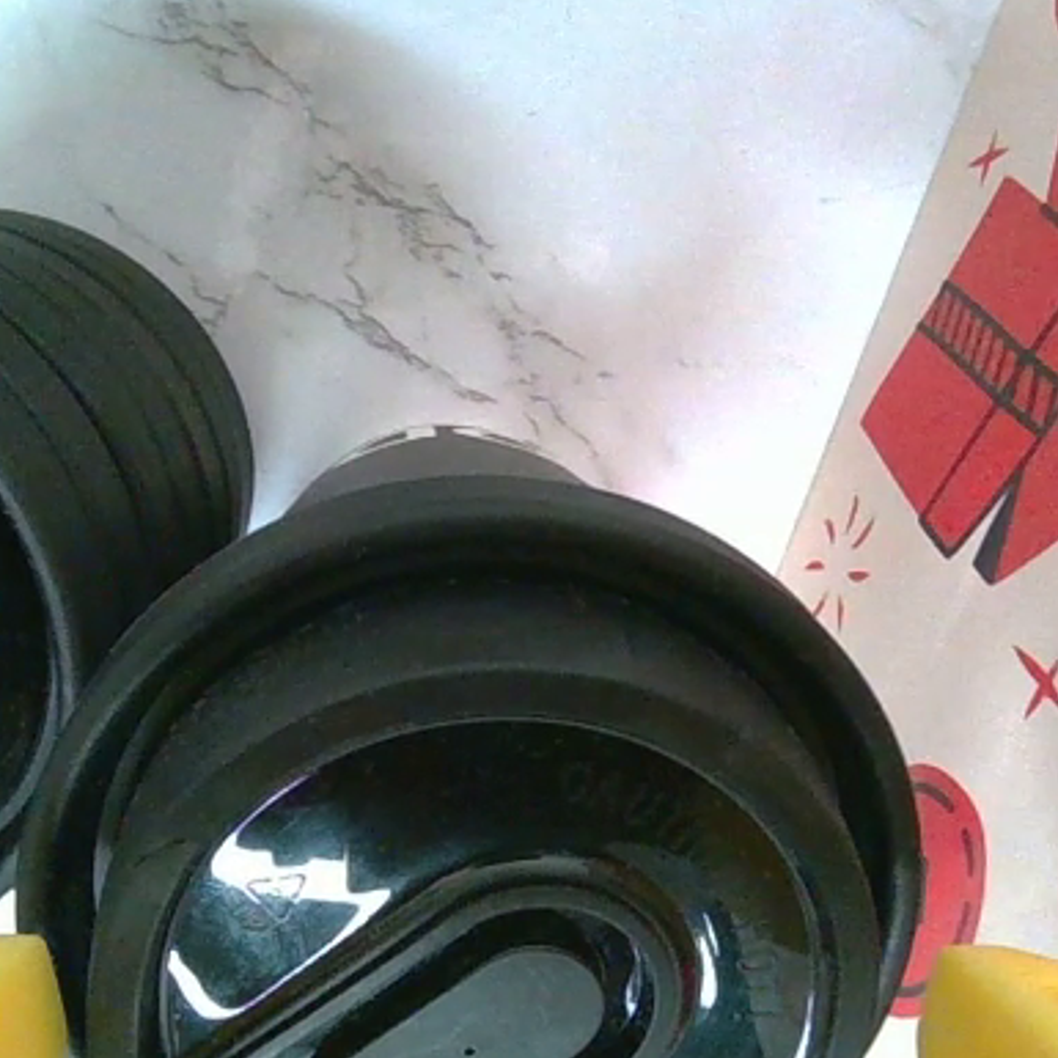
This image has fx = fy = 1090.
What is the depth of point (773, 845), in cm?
8.2
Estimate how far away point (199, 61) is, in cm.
17.9
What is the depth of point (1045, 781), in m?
0.129
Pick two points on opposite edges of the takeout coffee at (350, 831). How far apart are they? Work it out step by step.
Real size ~ 7.4 cm
Opposite edges: (37, 831), (916, 831)
Apparent size = 916 - 37 = 879 px
